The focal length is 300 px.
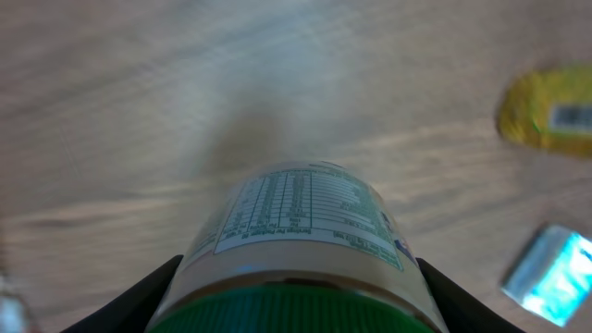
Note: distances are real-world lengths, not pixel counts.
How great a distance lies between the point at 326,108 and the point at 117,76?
0.479ft

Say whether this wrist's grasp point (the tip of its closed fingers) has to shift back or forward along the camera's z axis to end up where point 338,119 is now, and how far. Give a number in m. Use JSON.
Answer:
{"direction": "forward", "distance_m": 0.130}

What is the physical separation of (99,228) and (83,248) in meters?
0.020

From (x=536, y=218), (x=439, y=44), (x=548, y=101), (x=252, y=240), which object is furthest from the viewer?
(x=536, y=218)

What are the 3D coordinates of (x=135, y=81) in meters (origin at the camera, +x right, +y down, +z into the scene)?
(-0.110, -0.058, 0.203)

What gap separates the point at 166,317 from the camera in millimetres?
57

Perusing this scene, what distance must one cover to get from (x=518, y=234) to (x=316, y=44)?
24.1 cm

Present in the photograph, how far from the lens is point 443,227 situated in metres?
0.255

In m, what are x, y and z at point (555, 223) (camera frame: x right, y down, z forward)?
(0.232, 0.050, 0.267)

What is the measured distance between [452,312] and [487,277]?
0.259 m

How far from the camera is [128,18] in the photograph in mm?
195

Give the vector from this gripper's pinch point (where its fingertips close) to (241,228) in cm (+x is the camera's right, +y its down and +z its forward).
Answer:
(-1.2, -2.0, -2.6)

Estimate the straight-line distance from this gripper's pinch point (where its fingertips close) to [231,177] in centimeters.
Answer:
14.0

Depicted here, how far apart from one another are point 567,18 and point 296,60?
0.705ft

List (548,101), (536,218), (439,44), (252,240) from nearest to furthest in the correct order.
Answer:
(252,240) < (548,101) < (439,44) < (536,218)

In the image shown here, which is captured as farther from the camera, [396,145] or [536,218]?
[536,218]

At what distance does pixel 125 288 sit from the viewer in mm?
231

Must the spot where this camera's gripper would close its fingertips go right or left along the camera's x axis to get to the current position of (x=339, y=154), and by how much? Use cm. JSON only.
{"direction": "right", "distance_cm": 3.3}

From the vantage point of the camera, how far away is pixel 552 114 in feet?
0.638

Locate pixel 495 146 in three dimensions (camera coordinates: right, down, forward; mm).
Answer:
(163, -17, 246)

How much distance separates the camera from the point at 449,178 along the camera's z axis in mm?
246

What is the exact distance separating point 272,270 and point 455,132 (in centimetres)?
23.1

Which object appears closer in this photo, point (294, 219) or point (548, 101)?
point (294, 219)

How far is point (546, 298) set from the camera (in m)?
0.249

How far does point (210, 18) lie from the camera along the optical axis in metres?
0.201

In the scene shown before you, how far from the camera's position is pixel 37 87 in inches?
7.74

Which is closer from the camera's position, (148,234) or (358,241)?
(358,241)
